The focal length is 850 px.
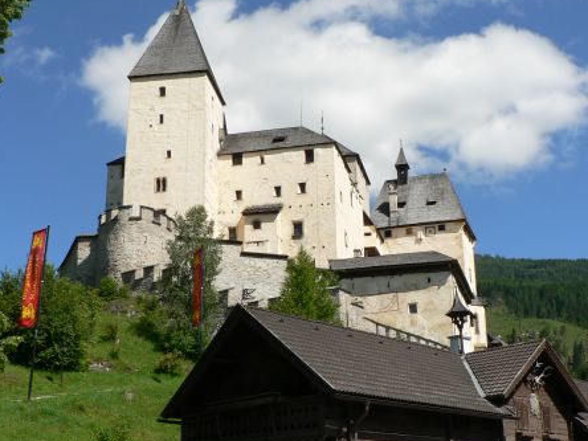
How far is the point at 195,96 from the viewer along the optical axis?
252 ft

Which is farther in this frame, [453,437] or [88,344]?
[88,344]

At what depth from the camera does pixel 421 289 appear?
61.4 meters

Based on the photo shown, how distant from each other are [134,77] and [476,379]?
56466 mm

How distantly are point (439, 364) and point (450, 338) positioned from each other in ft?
19.2

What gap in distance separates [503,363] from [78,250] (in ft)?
159

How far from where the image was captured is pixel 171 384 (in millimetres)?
45906

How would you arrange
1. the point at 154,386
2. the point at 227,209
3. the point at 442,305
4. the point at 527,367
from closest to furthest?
the point at 527,367
the point at 154,386
the point at 442,305
the point at 227,209

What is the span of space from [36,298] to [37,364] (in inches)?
181

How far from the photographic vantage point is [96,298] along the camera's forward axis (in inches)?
2167

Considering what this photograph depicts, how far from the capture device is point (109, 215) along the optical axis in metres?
69.3

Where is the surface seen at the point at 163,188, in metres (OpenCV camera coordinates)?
(-11.41, -2.77, 74.39)

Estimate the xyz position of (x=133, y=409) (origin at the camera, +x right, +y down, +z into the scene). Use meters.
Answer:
(-7.43, 8.75, 38.95)

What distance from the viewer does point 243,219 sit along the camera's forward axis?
76.4 meters

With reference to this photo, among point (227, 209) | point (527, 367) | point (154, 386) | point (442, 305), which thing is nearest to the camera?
point (527, 367)

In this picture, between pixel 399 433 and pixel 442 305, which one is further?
pixel 442 305

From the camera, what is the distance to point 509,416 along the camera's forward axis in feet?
90.2

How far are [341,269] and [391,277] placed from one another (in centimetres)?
389

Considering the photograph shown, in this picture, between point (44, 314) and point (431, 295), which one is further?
point (431, 295)

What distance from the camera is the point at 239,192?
7837 cm

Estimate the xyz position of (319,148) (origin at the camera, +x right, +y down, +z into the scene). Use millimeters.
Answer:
(2362, -6514, 77265)

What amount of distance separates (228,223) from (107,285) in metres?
16.8

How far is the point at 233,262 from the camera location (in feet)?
218
